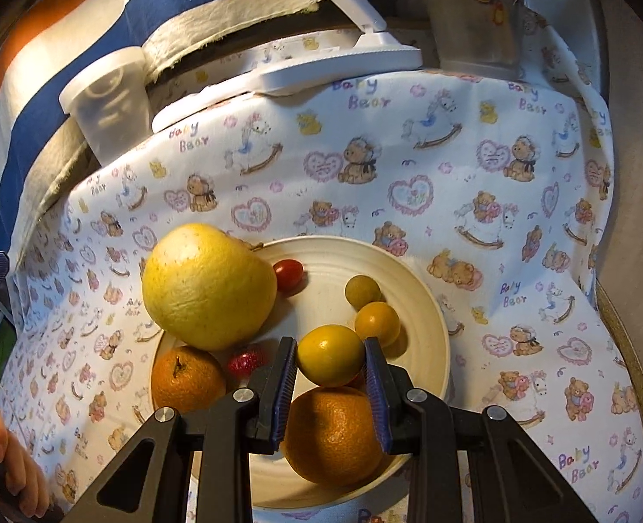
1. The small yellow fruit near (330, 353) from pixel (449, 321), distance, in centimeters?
roughly 12.3 centimeters
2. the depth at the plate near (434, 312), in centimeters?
Approximately 14.6 centimeters.
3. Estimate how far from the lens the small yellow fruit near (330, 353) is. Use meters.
Around 0.104 meters.
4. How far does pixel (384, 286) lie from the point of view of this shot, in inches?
7.3 inches.
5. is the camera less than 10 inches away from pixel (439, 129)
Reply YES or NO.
YES
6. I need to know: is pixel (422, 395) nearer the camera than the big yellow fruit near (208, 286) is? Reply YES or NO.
YES
